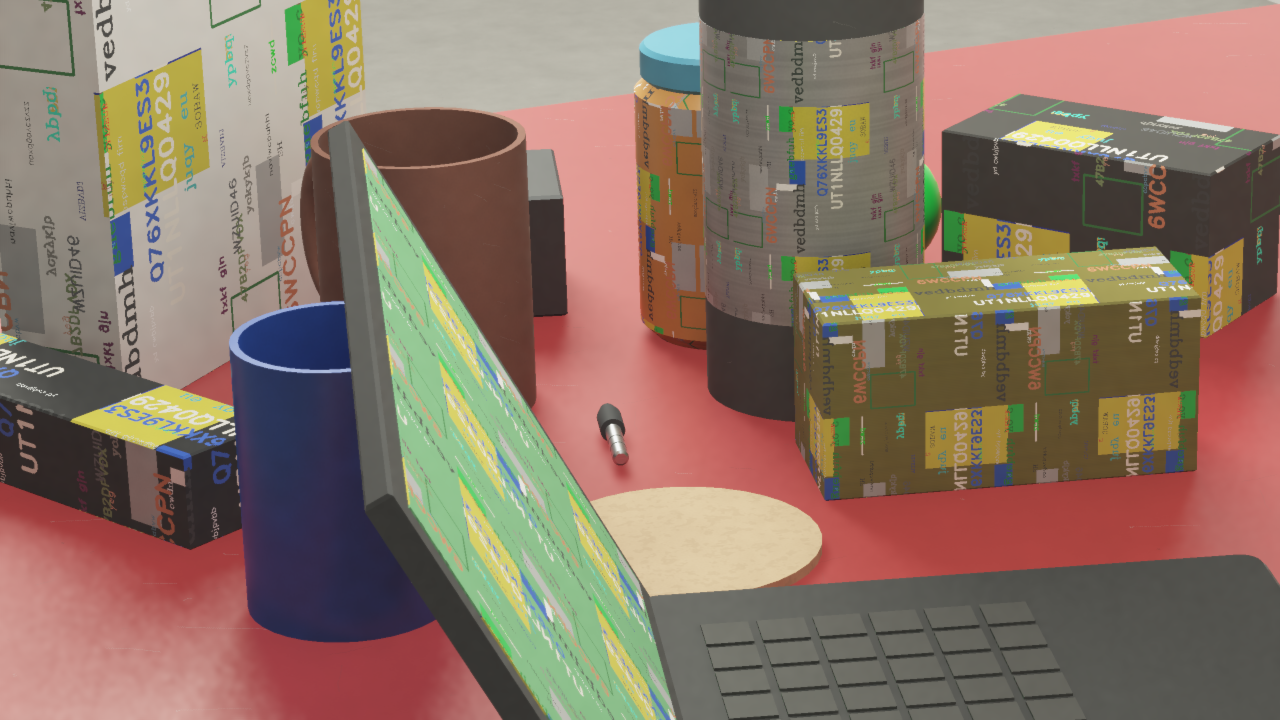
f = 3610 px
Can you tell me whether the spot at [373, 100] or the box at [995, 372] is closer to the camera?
the box at [995, 372]
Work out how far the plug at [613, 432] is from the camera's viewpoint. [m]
1.40 m
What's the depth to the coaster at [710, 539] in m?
1.31 m
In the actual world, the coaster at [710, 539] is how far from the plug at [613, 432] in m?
0.11 m
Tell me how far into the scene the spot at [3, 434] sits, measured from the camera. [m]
1.38 m
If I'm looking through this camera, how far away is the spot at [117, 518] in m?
1.34 m
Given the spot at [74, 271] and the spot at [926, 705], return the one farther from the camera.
the spot at [74, 271]
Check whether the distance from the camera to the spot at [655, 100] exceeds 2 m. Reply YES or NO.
NO
